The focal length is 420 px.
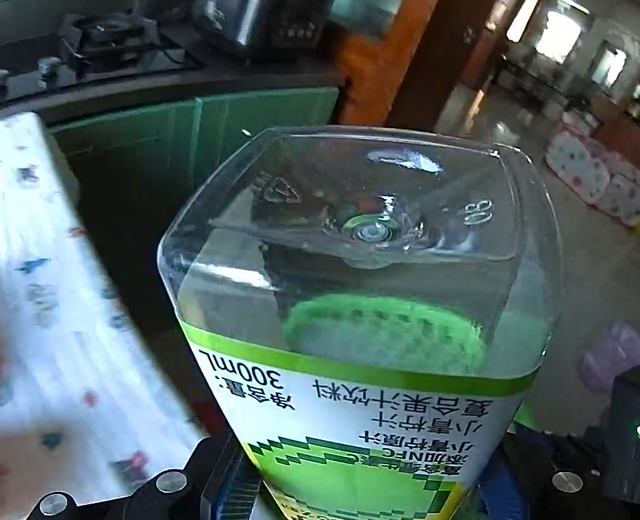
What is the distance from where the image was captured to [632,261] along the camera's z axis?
2.61 meters

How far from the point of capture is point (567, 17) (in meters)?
3.79

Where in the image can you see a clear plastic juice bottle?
[367,316]

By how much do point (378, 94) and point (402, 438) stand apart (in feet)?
3.38

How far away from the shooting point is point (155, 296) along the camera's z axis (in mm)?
1059

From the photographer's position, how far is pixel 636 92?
11.070ft

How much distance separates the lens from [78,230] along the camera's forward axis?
36.3cm

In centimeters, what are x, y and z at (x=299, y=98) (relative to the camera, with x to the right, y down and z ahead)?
(-5.4, -37.6, 93.5)

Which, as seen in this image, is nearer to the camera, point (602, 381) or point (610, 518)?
point (610, 518)

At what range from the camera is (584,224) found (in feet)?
9.06

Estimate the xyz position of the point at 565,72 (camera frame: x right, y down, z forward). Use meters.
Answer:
(2.825, -2.310, 4.058)

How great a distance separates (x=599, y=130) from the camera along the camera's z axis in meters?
3.71

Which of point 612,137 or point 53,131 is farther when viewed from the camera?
point 612,137

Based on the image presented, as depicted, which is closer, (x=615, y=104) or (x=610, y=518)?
(x=610, y=518)

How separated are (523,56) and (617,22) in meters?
1.36

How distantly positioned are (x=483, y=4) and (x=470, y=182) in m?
1.12

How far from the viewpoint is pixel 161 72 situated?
739mm

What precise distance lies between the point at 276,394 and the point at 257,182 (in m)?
0.04
